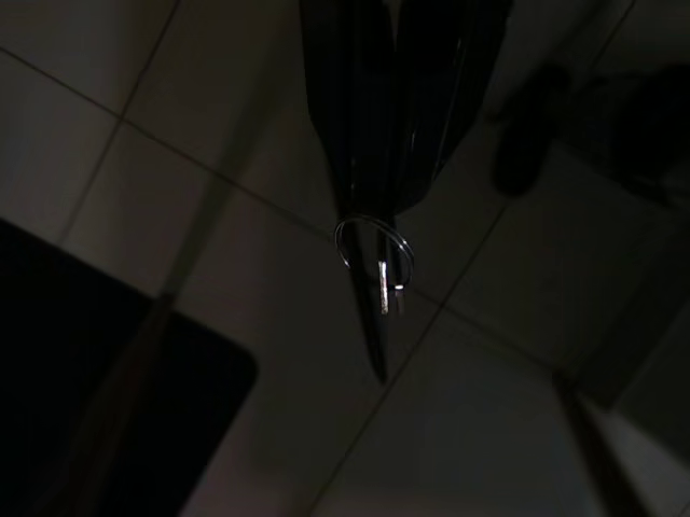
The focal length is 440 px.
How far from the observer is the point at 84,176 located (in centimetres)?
68.7

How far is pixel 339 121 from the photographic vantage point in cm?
7.7

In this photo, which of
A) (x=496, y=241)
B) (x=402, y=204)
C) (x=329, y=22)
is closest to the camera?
(x=329, y=22)

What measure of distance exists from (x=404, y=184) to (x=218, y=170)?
0.630 meters

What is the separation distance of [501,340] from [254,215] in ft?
1.406

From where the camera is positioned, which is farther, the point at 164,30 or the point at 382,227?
the point at 164,30

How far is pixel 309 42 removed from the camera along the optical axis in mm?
69

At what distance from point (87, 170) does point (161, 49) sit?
8.71 inches

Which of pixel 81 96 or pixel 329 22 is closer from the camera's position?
pixel 329 22

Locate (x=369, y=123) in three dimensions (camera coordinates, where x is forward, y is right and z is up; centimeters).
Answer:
(7.6, 0.4, 2.3)

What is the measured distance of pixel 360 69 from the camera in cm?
7.0

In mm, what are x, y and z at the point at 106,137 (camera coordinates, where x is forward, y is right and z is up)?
(678, -372, 181)

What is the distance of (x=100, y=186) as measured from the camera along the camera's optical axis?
68.8cm

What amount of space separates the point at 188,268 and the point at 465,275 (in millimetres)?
429

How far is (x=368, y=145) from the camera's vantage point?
80 mm

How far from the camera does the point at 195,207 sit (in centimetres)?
67.9

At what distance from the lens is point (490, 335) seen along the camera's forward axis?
2.216 ft

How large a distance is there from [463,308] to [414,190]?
60.9 cm

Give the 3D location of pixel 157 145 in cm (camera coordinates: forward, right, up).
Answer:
(67.4, -29.0, 16.7)

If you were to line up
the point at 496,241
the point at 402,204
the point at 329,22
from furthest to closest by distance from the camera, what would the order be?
the point at 496,241 → the point at 402,204 → the point at 329,22

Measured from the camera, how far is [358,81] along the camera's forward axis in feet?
0.235

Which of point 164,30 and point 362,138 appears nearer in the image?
point 362,138
